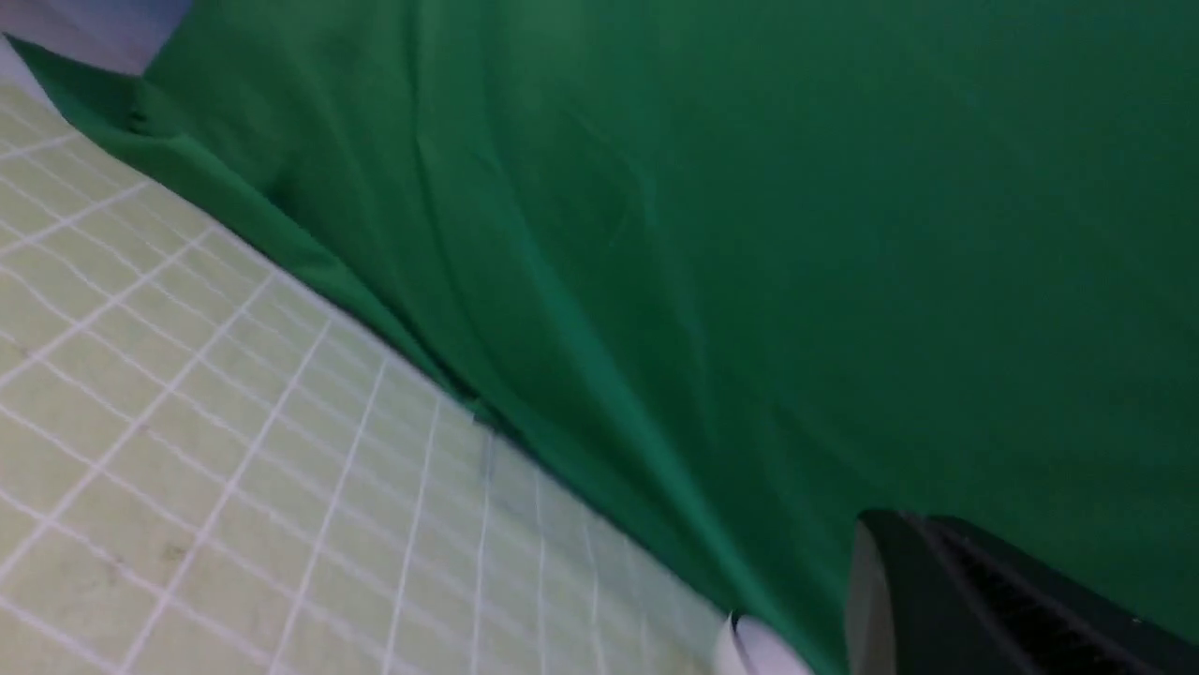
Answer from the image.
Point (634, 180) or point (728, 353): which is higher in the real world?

point (634, 180)

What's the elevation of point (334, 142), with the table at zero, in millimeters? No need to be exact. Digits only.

91

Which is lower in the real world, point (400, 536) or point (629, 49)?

point (400, 536)

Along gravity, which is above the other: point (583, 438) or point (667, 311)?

point (667, 311)

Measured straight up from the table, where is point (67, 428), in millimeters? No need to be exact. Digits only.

0

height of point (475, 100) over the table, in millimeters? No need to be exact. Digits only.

179

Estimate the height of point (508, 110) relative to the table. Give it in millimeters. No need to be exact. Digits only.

190

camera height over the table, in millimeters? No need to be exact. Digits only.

235

